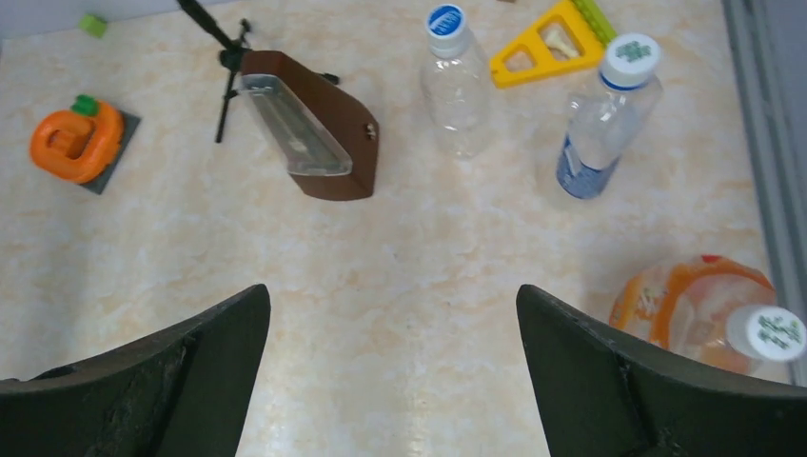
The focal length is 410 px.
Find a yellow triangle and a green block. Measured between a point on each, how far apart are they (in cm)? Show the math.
Yellow triangle: pixel (580, 32), depth ≈ 48.2 cm
Green block: pixel (93, 24), depth ≈ 65.6 cm
Gap across the image ≈ 71.6 cm
Depth gap = 65.6 - 48.2 = 17.4 cm
Distance = √(gap across the image² + depth gap²) = √(71.6² + 17.4²) = 73.7 cm
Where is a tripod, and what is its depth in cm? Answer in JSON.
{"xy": [227, 59], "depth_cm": 51.4}
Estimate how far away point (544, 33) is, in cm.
49.8
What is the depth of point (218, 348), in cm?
10.5
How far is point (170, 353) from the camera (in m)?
0.083
